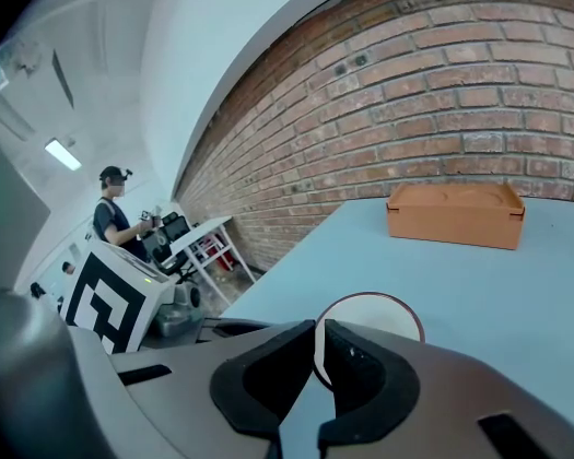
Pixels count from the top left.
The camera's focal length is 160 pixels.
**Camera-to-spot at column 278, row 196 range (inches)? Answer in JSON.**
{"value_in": 35.4}

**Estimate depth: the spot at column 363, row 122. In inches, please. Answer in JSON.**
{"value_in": 16.6}

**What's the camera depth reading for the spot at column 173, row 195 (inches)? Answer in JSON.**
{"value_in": 121.8}

